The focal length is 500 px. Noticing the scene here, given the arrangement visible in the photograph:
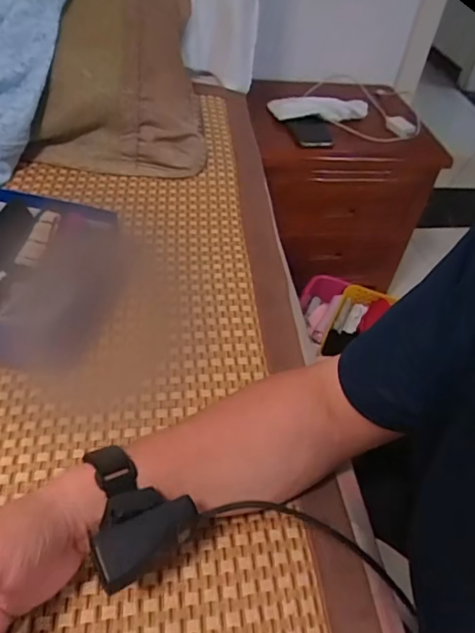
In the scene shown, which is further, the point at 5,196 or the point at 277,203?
the point at 277,203

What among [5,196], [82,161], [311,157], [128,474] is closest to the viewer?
[128,474]

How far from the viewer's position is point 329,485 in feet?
1.49

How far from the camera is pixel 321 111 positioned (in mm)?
1089

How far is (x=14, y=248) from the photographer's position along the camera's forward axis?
21.49 inches

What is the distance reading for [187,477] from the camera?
1.241 feet

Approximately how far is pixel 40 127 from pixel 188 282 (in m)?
0.34

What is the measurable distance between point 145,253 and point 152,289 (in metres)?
0.07

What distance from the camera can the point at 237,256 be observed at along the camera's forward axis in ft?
2.10

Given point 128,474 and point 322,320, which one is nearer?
point 128,474

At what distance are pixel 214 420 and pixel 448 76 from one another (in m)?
2.42

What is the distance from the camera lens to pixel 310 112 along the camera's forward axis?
1.09 m

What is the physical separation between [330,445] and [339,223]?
0.85 m

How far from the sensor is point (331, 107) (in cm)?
109.3

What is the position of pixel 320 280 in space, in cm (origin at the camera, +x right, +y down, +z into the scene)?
(19.1, -8.3, 115.2)

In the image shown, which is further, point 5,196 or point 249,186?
point 249,186

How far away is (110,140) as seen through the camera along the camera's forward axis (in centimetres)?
73.4

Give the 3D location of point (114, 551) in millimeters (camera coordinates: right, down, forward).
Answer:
(-76, 146, 311)

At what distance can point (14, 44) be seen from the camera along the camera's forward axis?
69.1cm

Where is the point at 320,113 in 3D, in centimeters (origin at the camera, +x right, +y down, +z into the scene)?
(17.9, -44.2, 108.9)

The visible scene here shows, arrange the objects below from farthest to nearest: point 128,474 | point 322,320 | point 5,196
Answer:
1. point 322,320
2. point 5,196
3. point 128,474

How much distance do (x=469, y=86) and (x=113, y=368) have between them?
8.191 ft

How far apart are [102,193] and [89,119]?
0.373 feet
